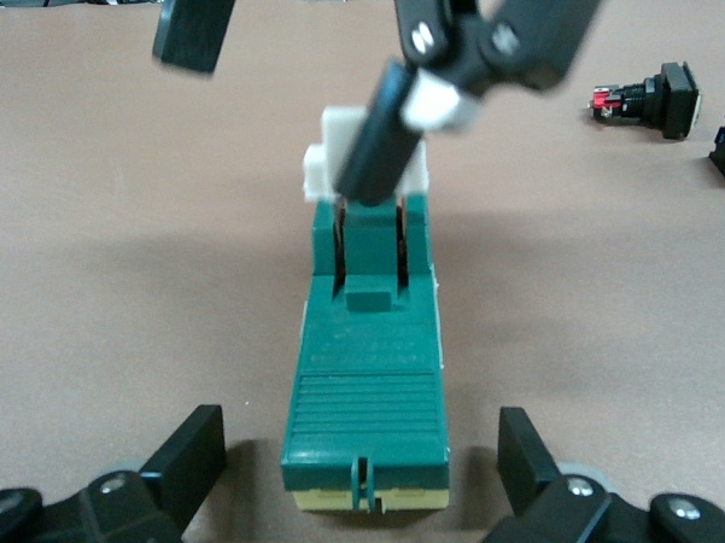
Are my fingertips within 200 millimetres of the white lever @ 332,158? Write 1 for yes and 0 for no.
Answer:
1
